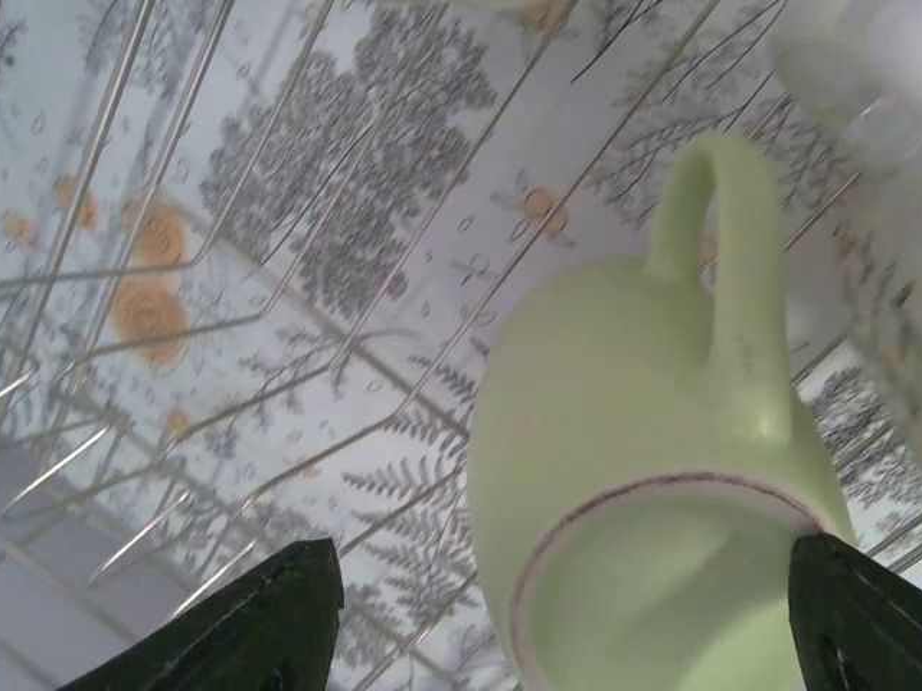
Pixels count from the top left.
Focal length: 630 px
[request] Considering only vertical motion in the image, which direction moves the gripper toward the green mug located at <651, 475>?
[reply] up
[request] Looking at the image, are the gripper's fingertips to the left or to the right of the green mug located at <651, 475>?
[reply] left
